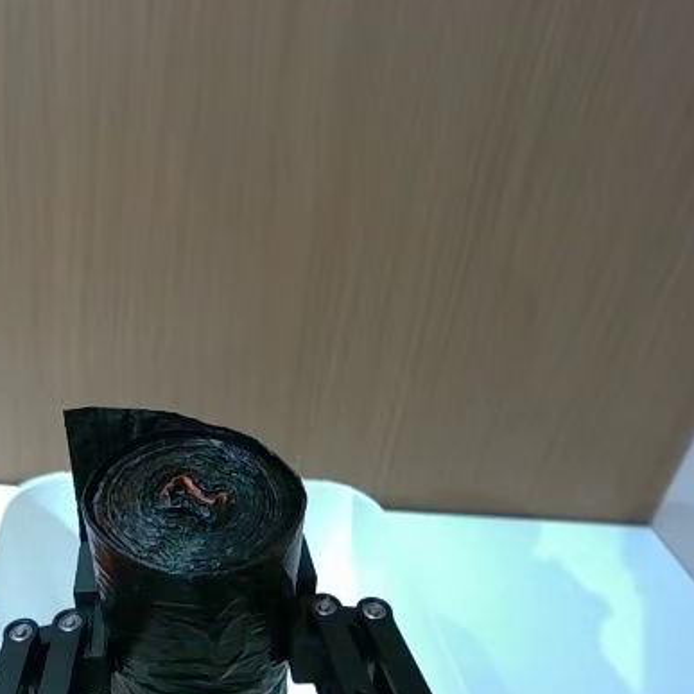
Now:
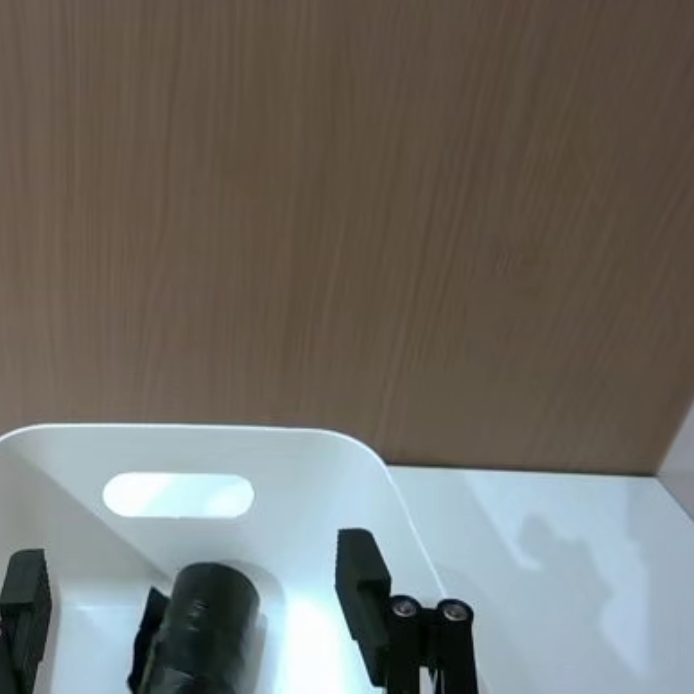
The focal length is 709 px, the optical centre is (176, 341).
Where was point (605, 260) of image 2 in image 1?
[602, 319]
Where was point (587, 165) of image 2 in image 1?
[585, 230]
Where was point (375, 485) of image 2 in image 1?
[384, 537]
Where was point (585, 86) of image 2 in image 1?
[584, 157]
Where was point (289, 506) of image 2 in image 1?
hidden
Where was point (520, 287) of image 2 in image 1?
[521, 343]
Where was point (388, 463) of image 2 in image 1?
[388, 509]
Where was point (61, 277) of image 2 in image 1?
[80, 324]
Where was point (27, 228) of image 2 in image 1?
[49, 278]
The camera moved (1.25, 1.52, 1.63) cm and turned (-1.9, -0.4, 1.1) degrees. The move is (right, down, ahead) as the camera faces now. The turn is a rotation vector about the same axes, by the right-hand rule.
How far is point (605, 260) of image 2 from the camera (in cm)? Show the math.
Same point in image 1: (602, 319)
Lens distortion: small
Without the rotation = (602, 319) rotated by (1.9, 0.4, -1.1) degrees = (609, 287)
Shift in y = 287 − 260 = 27 px
Pixels from centre = 287 − 341 = -54 px
Depth = (focal length × move down − pixels from centre × move ahead) / shift = (709 × 1.52 − (-54) × 1.63) / 27 = (1077.68 − (-88.02)) / 27 = 1165.7 / 27 = 43.2 cm
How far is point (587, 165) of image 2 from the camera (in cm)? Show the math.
Same point in image 1: (585, 230)
Lens distortion: small
Without the rotation = (585, 230) rotated by (1.9, 0.4, -1.1) degrees = (592, 197)
Shift in y = 197 − 165 = 32 px
Pixels from centre = 197 − 341 = -144 px
Depth = (focal length × move down − pixels from centre × move ahead) / shift = (709 × 1.52 − (-144) × 1.63) / 32 = (1077.68 − (-234.72)) / 32 = 1312.4 / 32 = 41.0 cm
